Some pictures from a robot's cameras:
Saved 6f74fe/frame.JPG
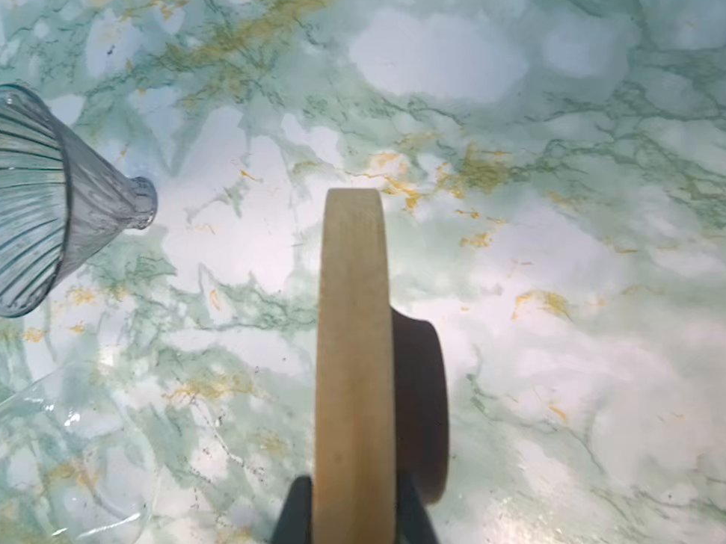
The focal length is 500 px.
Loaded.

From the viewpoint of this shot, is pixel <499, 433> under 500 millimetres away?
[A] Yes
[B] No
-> [A] Yes
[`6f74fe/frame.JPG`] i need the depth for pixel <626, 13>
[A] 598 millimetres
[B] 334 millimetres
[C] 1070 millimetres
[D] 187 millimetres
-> [D] 187 millimetres
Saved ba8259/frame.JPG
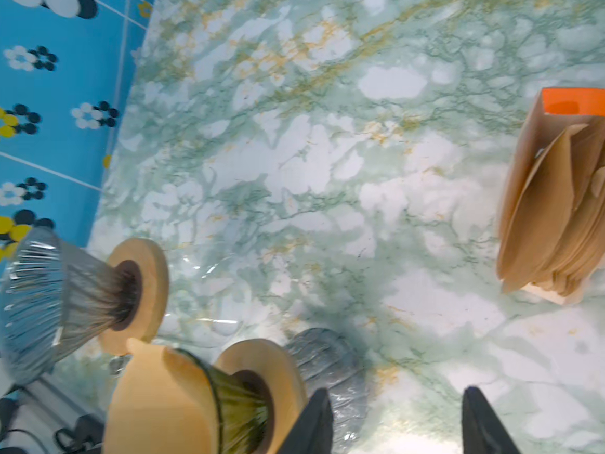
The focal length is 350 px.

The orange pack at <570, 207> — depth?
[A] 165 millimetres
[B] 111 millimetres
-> [A] 165 millimetres
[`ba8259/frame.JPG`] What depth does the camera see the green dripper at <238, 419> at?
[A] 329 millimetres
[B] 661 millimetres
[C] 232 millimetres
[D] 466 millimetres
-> [C] 232 millimetres
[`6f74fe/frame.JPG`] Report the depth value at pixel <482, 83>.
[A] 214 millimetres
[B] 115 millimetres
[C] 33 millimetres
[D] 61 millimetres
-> [A] 214 millimetres
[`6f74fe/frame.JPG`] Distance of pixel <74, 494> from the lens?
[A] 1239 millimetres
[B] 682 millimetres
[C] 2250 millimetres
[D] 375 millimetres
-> [D] 375 millimetres
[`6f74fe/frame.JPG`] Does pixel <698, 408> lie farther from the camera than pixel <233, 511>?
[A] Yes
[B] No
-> [B] No
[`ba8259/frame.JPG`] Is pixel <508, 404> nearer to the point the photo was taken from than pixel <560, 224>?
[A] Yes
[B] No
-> [B] No
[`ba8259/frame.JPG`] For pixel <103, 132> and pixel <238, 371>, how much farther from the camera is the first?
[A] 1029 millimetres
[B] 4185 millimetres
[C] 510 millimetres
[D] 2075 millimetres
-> [C] 510 millimetres
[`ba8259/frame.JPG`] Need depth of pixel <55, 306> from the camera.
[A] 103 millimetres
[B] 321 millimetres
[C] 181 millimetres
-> [B] 321 millimetres
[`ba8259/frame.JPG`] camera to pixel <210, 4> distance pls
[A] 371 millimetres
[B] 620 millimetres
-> [B] 620 millimetres
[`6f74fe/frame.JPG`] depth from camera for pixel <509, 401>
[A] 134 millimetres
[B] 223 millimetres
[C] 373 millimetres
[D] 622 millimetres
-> [B] 223 millimetres
